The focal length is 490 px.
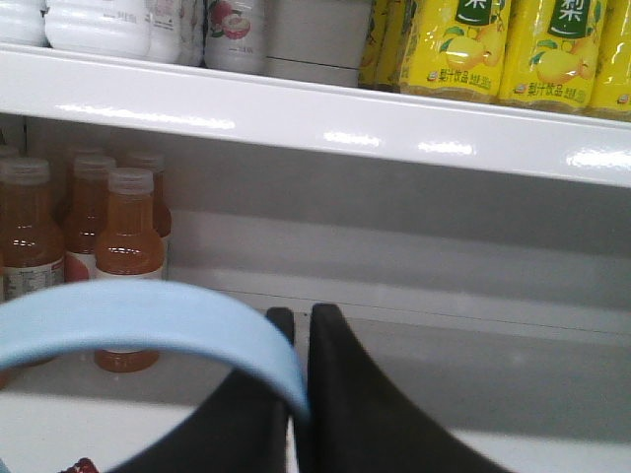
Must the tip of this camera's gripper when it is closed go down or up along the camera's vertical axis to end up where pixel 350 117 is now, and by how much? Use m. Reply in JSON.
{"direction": "up", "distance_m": 0.080}

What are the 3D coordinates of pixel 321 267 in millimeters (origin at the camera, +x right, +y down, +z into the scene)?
(25, 71, 657)

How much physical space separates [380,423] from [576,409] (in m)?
0.576

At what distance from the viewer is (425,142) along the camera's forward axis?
0.809 ft

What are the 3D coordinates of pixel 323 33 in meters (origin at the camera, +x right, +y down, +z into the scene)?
(0.023, -0.205, 0.552)

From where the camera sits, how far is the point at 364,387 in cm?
7.9

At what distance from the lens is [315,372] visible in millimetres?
94

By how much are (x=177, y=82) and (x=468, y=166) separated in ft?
0.500

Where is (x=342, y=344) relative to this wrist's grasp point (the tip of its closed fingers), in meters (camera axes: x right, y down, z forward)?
(0.007, -0.005, -0.026)

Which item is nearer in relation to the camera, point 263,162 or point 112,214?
point 112,214

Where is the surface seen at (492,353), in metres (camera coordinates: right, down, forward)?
(0.236, 0.173, 0.613)

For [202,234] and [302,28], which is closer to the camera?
[302,28]

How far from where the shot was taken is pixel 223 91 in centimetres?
24.5

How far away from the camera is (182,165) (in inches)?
24.15

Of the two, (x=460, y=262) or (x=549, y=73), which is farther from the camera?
(x=460, y=262)

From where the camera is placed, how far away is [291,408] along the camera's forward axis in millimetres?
84

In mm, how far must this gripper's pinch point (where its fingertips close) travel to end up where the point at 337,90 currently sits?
152

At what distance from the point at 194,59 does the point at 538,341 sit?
22.35 inches

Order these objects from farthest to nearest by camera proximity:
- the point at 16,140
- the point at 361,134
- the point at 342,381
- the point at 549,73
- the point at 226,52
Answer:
the point at 16,140
the point at 226,52
the point at 549,73
the point at 361,134
the point at 342,381

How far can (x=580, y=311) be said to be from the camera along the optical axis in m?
0.682

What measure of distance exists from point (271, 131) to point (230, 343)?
177 mm

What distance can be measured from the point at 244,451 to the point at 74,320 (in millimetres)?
38

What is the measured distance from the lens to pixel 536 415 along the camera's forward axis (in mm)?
513

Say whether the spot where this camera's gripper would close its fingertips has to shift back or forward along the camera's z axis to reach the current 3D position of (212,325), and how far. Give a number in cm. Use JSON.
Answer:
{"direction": "back", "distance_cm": 3.4}

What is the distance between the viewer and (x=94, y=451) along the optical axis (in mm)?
382

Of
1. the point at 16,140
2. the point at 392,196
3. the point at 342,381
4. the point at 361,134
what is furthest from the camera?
the point at 392,196

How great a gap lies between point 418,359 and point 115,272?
1.153 ft
